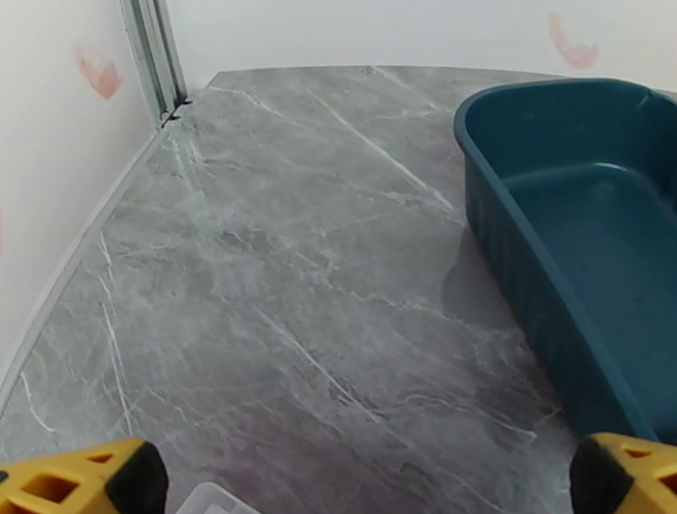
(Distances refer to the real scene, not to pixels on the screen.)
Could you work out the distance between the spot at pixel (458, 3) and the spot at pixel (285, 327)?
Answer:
12.5 inches
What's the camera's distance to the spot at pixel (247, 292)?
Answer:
9.9 inches
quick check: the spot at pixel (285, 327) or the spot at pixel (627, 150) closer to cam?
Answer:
the spot at pixel (285, 327)
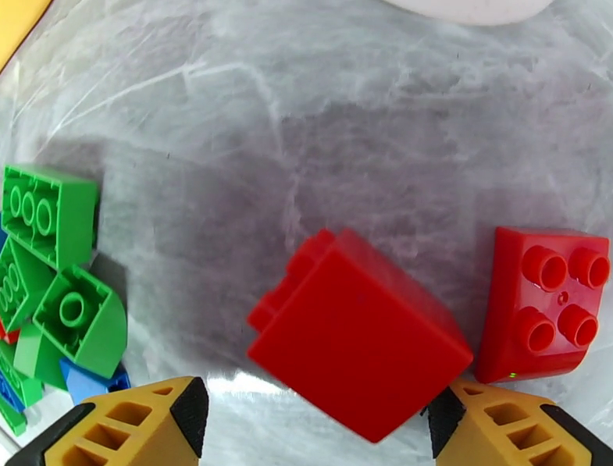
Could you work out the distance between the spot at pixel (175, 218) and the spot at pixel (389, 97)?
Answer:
3.0 inches
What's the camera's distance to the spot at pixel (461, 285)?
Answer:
3.4 inches
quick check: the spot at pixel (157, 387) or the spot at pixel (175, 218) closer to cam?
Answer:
the spot at pixel (157, 387)
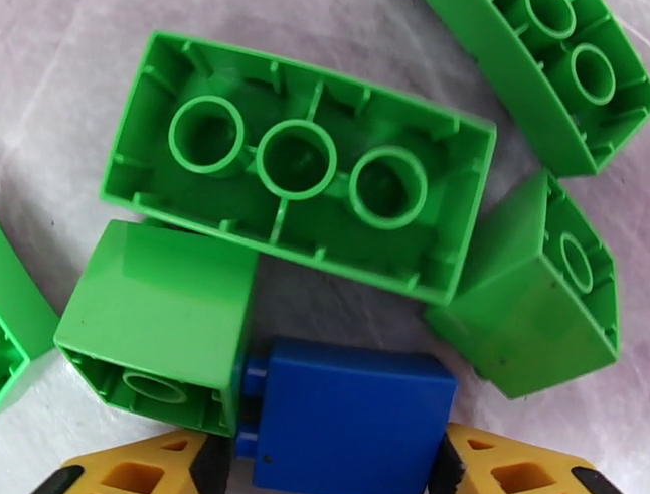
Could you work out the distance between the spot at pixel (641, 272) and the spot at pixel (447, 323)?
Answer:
2.8 inches
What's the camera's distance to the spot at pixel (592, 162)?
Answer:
2.7 inches
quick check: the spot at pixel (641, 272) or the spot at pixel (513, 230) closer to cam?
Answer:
the spot at pixel (513, 230)
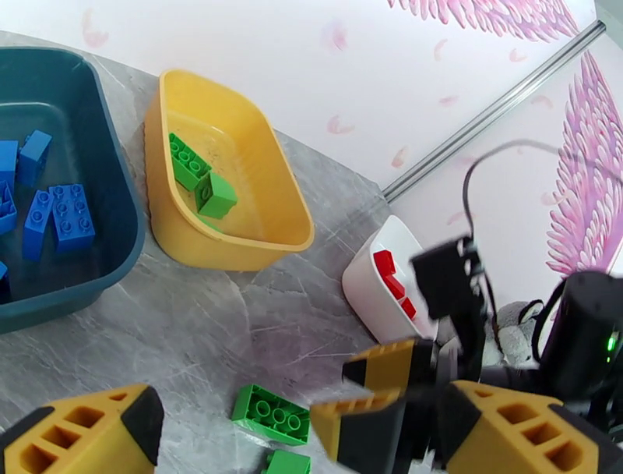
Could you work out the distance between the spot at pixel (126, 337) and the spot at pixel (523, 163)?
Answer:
32.7 inches
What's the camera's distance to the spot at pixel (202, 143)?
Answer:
15.2 inches
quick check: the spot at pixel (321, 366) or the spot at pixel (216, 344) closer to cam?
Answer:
the spot at pixel (216, 344)
